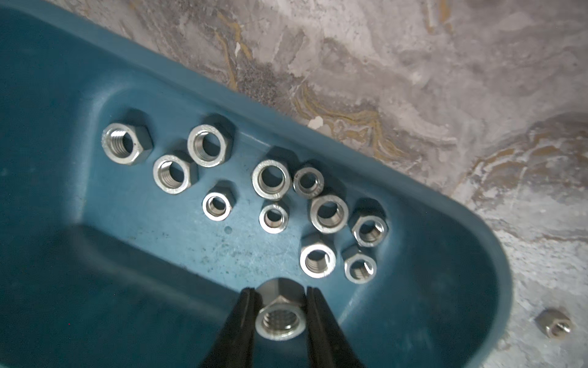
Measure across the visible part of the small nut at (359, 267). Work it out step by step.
Real span ≈ 2.5 cm
Edge pixels: (342, 254), (372, 278)
Span in pixels = √((372 − 342)² + (278 − 254)²) = 38 px
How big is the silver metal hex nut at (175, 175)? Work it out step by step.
Real span ≈ 2.3 cm
Edge pixels: (175, 154), (175, 194)
Span in pixels = 194 − 154 = 40 px
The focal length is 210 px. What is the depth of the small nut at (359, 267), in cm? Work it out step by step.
Distance from the camera = focal length × real span ÷ span in pixels = 210 × 2.5 ÷ 38 = 13.8 cm
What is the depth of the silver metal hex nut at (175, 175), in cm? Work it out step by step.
Distance from the camera = focal length × real span ÷ span in pixels = 210 × 2.3 ÷ 40 = 12.1 cm
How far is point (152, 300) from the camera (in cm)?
13.8
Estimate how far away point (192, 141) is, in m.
0.12
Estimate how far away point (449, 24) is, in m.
0.11
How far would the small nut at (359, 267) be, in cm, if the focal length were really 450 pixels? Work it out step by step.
Distance from the camera = focal length × real span ÷ span in pixels = 450 × 2.5 ÷ 38 = 29.6 cm
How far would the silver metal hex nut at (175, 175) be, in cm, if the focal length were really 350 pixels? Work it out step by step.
Distance from the camera = focal length × real span ÷ span in pixels = 350 × 2.3 ÷ 40 = 20.1 cm
